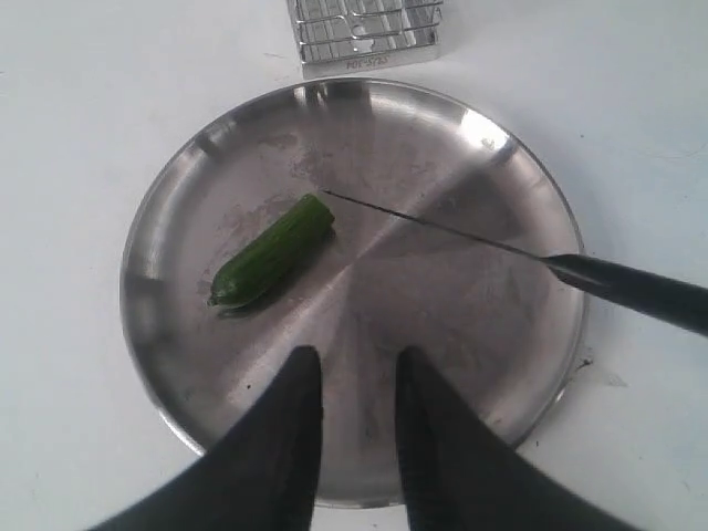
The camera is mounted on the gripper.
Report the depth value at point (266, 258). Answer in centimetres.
30.3 centimetres.

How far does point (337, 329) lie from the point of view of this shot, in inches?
12.1 inches.

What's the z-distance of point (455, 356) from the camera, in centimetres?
30.0 centimetres.

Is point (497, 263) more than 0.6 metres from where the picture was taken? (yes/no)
No.

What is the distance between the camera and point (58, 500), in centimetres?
27.2 centimetres.

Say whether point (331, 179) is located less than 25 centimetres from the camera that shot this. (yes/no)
No.

